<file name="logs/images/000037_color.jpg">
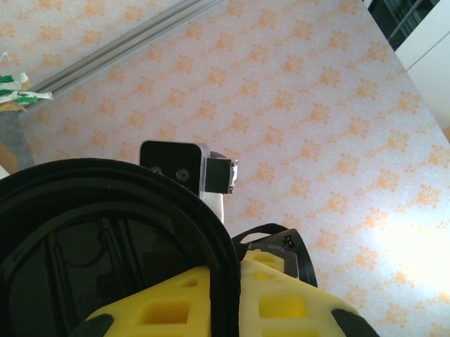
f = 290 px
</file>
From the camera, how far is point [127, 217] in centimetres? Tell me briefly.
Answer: Around 9.7 cm.
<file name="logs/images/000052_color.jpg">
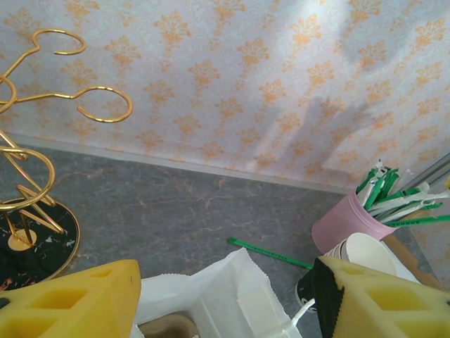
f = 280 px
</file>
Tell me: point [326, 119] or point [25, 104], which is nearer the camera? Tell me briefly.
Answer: Should be point [25, 104].
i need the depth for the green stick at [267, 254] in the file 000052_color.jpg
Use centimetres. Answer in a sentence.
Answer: The camera is 56.4 cm from the green stick at [267, 254] in the file 000052_color.jpg.
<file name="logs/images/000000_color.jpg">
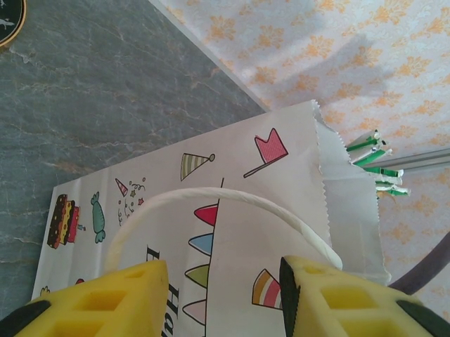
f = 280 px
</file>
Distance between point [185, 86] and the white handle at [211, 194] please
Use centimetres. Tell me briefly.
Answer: Somewhere around 38.0 cm.
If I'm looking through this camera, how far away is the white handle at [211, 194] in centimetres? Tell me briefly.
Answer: About 12.0 cm from the camera.
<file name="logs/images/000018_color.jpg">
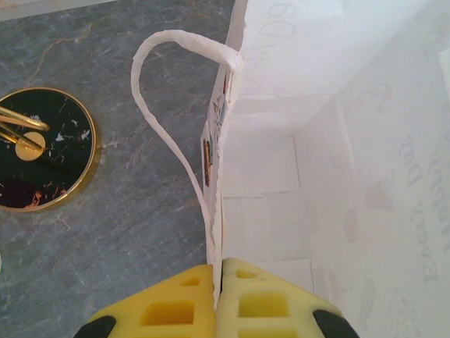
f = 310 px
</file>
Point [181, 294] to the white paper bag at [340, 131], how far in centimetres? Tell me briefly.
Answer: Close to 22.0 cm.
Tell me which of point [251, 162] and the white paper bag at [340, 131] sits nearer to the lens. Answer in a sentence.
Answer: It looks like the white paper bag at [340, 131] is nearer.
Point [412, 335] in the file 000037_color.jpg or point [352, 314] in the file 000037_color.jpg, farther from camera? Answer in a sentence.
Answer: I think point [412, 335] in the file 000037_color.jpg.
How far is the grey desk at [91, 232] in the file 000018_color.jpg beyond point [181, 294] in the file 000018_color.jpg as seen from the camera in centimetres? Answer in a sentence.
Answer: My estimate is 28.5 cm.
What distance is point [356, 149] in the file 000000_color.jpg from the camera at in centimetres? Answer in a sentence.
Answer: Its depth is about 49.4 cm.
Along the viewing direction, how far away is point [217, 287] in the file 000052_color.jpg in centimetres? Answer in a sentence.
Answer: The depth is 31.4 cm.
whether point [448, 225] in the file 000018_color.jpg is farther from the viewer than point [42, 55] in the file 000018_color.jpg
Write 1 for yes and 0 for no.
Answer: 0
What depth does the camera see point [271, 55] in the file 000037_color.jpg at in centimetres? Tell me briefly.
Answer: About 74.6 cm from the camera.
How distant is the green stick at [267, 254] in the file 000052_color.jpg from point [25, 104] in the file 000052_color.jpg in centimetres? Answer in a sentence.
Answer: I get 55.6 cm.
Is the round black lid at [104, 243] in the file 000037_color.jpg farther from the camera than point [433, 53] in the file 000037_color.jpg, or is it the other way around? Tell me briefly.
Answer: Looks like point [433, 53] in the file 000037_color.jpg.
